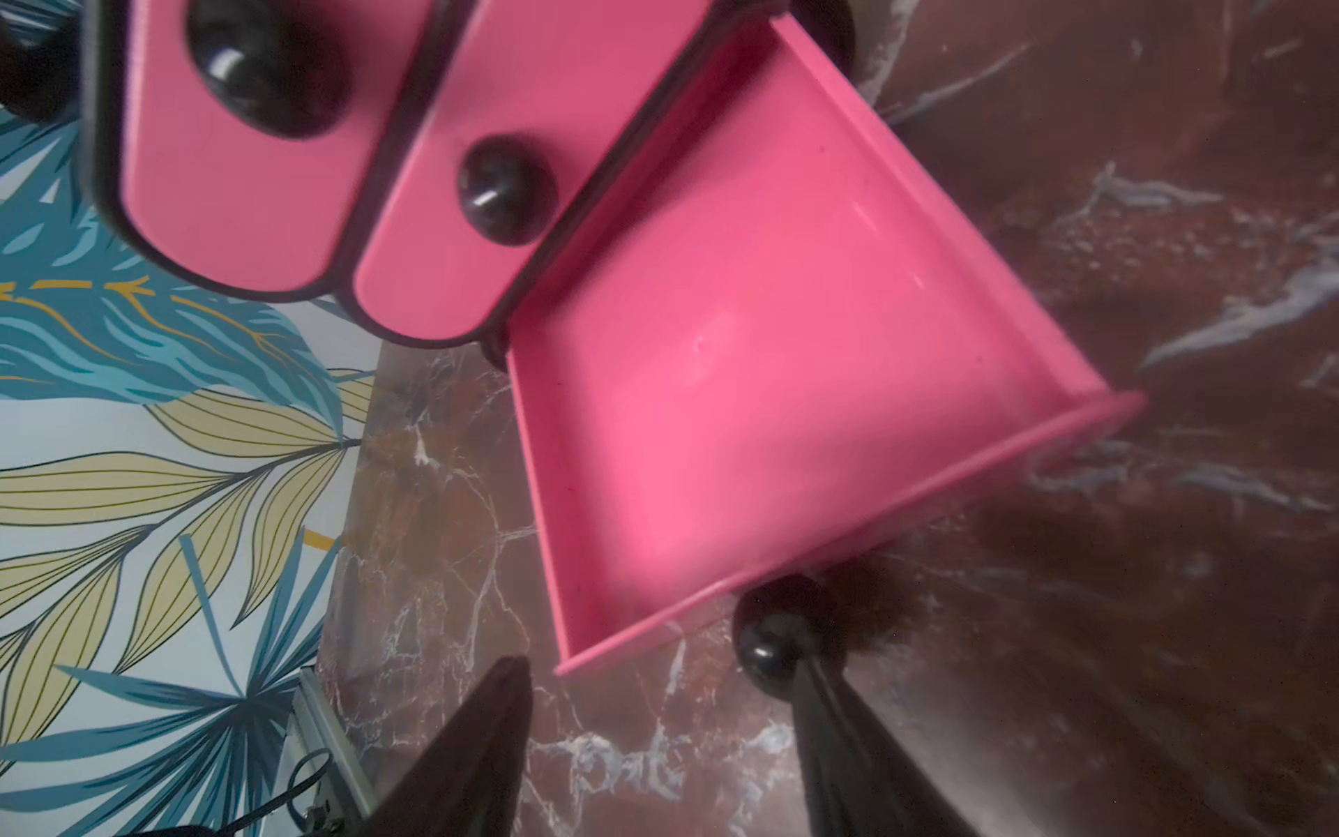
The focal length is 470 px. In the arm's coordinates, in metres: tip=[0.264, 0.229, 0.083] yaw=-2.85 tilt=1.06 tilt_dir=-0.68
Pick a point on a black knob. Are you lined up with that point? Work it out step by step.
Black knob: at (768, 644)
Spot straight below the gripper: (766, 663)
Error right in the image: about 0.001 m
Error up in the image: about 0.005 m
Image right, in the arm's axes = (cos(yaw), sin(yaw)) = (cos(-2.85), sin(-2.85)) = (-0.958, -0.287)
Image up, in the arm's axes = (-sin(yaw), cos(yaw)) = (0.287, -0.958)
Move = error right * image right + error up * image up = 0.001 * (-0.958, -0.287) + 0.005 * (0.287, -0.958) = (0.000, -0.005) m
Target = tip + move = (0.264, 0.229) + (0.000, -0.005) = (0.264, 0.224) m
Length of the move = sqrt(0.000^2 + (-0.005)^2) = 0.005 m
Lined up (within 0.02 m)? 0.005 < 0.02, so yes
